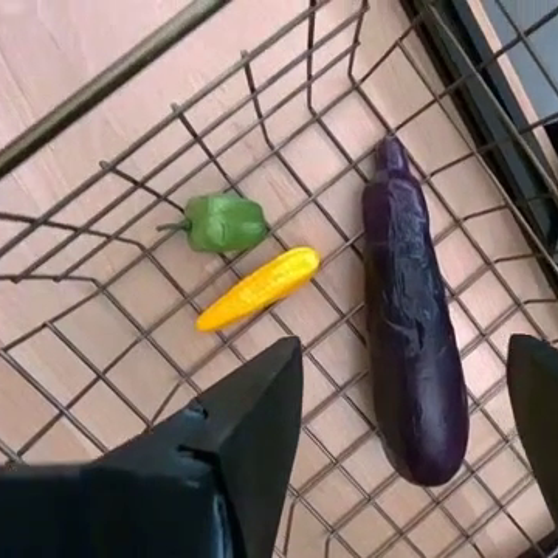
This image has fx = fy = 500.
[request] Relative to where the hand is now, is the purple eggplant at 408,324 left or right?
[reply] right
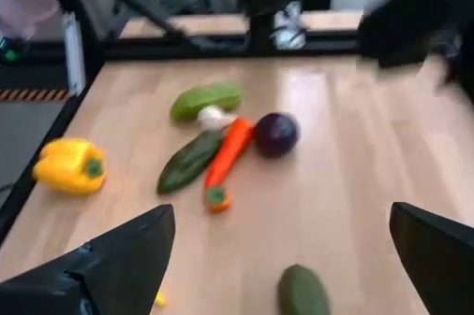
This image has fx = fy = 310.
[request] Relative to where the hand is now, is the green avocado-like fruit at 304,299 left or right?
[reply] right
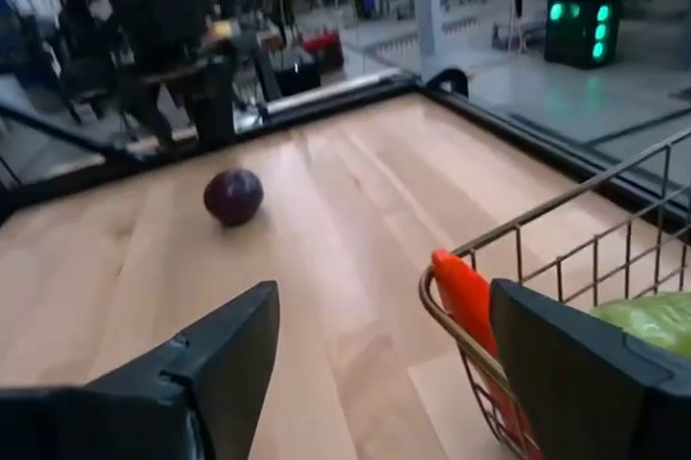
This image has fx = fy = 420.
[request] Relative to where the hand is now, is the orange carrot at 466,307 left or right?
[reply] right
